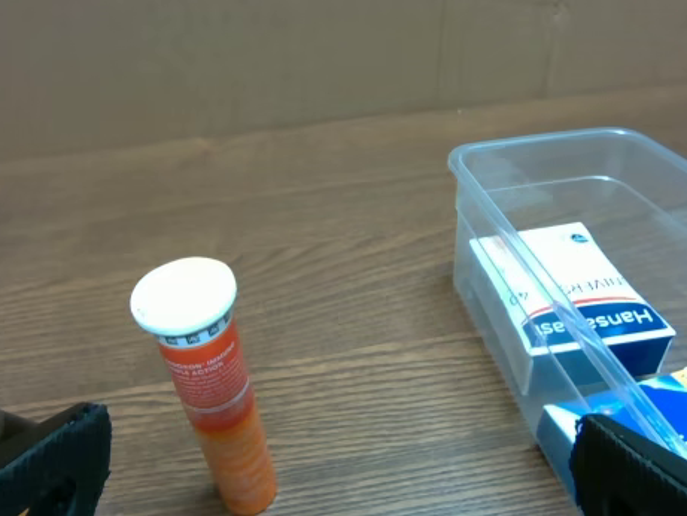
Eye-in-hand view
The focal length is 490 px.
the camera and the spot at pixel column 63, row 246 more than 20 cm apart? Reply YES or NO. YES
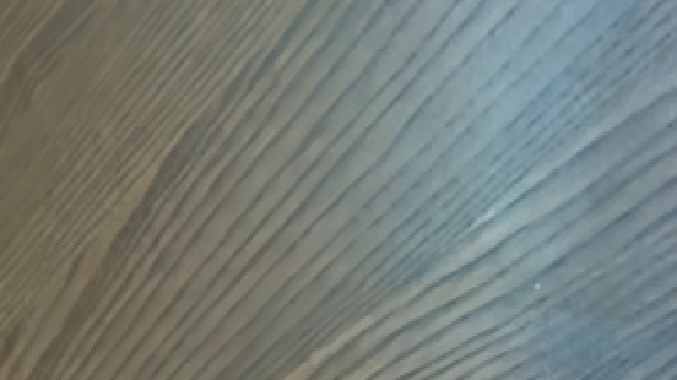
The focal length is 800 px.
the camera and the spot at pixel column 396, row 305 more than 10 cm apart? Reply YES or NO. YES
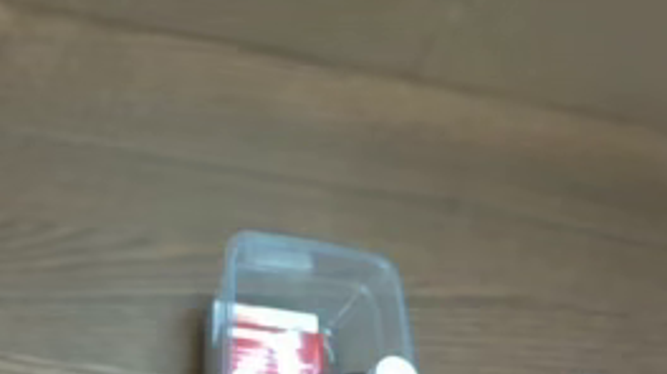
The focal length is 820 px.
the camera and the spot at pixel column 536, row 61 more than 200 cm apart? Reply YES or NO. NO
